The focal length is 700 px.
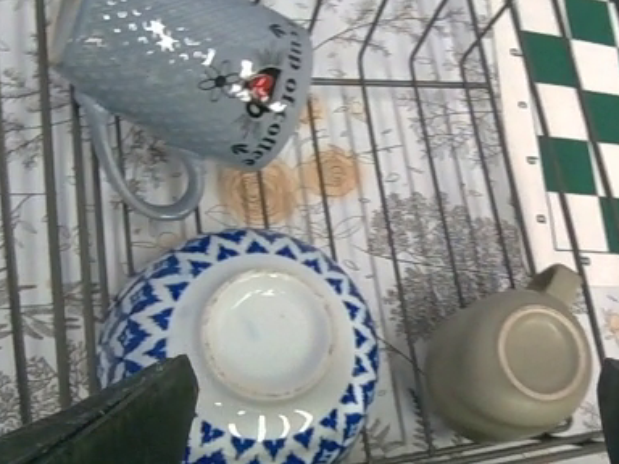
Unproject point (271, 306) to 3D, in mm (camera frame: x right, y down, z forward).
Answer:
(-13, 27, 253)

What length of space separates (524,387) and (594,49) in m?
0.277

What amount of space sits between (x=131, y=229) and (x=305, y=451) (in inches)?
5.55

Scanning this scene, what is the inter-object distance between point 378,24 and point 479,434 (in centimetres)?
24.4

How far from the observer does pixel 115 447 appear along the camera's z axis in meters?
0.112

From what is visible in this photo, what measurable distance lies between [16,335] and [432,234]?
20.4 centimetres

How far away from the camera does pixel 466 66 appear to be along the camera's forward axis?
417 millimetres

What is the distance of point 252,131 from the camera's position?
287 millimetres

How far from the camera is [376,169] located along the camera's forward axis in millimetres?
374

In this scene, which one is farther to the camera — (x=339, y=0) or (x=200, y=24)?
(x=339, y=0)

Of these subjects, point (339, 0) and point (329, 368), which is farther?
point (339, 0)

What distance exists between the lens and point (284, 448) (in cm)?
25.0

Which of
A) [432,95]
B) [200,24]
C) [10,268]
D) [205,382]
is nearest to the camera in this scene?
[205,382]

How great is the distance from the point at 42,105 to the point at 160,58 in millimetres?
106

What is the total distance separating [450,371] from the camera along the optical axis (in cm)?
29.0

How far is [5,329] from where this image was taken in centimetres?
30.9

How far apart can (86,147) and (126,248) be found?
54mm

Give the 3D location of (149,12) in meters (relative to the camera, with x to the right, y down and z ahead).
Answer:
(-0.056, -0.079, 0.265)

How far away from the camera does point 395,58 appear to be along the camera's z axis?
40.7cm

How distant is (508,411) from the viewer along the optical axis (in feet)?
0.875

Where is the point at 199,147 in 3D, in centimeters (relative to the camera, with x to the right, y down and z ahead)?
(-4.4, -3.4, 29.5)

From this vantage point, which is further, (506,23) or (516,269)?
(506,23)

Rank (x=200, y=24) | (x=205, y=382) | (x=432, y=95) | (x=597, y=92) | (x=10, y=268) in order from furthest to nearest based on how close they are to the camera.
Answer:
(x=597, y=92) → (x=432, y=95) → (x=10, y=268) → (x=200, y=24) → (x=205, y=382)
